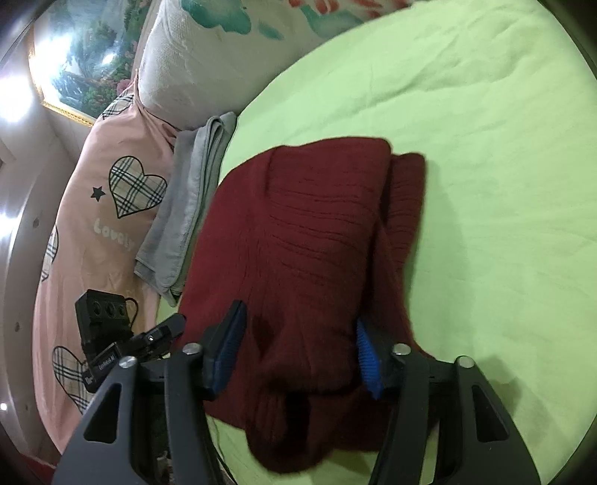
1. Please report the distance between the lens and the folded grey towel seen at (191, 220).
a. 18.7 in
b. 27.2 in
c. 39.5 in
a. 18.7 in
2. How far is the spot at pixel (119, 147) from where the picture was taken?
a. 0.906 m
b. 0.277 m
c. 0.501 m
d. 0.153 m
c. 0.501 m
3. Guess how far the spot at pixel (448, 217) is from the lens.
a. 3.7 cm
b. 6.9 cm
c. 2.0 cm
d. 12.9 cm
d. 12.9 cm
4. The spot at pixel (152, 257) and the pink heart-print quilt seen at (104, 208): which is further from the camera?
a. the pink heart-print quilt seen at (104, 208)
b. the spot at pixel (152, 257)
b. the spot at pixel (152, 257)
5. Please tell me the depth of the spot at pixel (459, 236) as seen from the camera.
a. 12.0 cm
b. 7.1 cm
a. 12.0 cm
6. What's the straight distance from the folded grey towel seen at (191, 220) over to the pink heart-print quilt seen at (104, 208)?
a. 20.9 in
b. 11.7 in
b. 11.7 in
